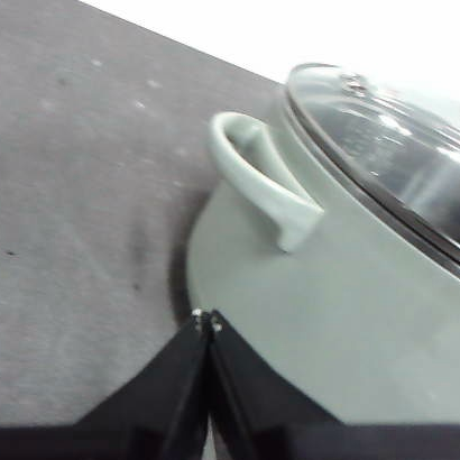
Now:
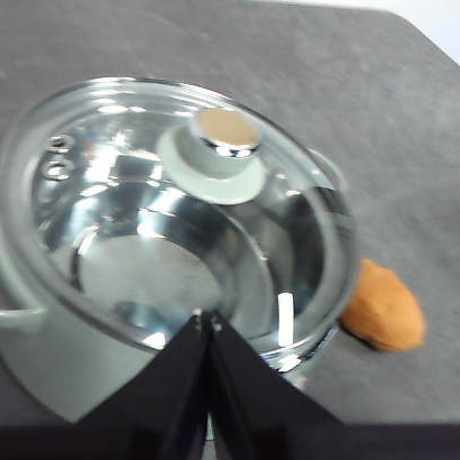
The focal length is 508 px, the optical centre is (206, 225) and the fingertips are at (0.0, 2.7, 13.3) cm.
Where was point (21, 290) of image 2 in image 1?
[296, 187]
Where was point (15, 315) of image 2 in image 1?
[293, 199]
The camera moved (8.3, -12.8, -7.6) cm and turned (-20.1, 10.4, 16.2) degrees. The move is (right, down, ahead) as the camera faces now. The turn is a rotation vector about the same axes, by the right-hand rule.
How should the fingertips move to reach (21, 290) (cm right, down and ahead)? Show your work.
Match in image 1: (296, 187)
Lens distortion: small
Without the rotation = (296, 187) rotated by (20.1, -10.4, -16.2) degrees = (165, -14)
Shift in y = -14 − 290 = -304 px
Pixels from centre = -14 − 225 = -239 px
Depth = (focal length × move down − pixels from centre × move ahead) ÷ shift = (508 × (-12.8) − (-239) × (-7.6)) ÷ (-304) = (-6502.4 − 1816.4) ÷ (-304) = -8318.8 ÷ (-304) = 27.4 cm
Right of the camera = (x − centre x) × depth ÷ focal length = (21 − 206) × 27.4 ÷ 508 = -10.0 cm
Down from the camera = (y − centre y) × depth ÷ focal length = (290 − 225) × 27.4 ÷ 508 = 3.5 cm
From the fingertips = (right, down, depth) − fingertips = (-10.0, 3.5, 27.4) − (0.0, 2.7, 13.3) = (-10.0, 0.8, 14.1) cm
Between the fingers? no
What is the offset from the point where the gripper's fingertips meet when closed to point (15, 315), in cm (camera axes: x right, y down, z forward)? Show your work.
Match in image 1: (293, 199)
Lens distortion: small
Without the rotation = (293, 199) rotated by (20.1, -10.4, -16.2) degrees = (166, 0)
Shift in y = 0 − 315 = -315 px
Pixels from centre = 0 − 225 = -225 px
Depth = (focal length × move down − pixels from centre × move ahead) ÷ shift = (508 × (-12.8) − (-225) × (-7.6)) ÷ (-315) = (-6502.4 − 1710) ÷ (-315) = -8212.4 ÷ (-315) = 26.1 cm
Right of the camera = (x − centre x) × depth ÷ focal length = (15 − 206) × 26.1 ÷ 508 = -9.8 cm
Down from the camera = (y − centre y) × depth ÷ focal length = (315 − 225) × 26.1 ÷ 508 = 4.6 cm
From the fingertips = (right, down, depth) − fingertips = (-9.8, 4.6, 26.1) − (0.0, 2.7, 13.3) = (-9.8, 1.9, 12.8) cm
Between the fingers? no
